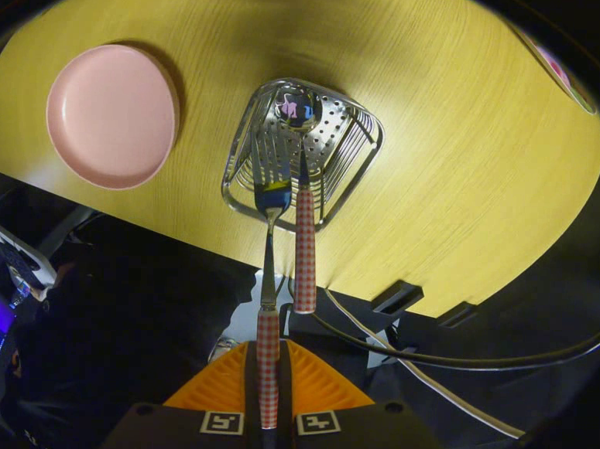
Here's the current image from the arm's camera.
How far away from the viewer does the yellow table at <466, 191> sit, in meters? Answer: 0.229 meters
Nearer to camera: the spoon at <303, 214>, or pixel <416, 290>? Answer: the spoon at <303, 214>
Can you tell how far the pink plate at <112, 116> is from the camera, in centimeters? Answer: 20.6 centimeters
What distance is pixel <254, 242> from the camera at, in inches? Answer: 13.3 inches
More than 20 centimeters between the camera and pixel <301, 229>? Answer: no
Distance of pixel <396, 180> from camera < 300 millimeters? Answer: yes
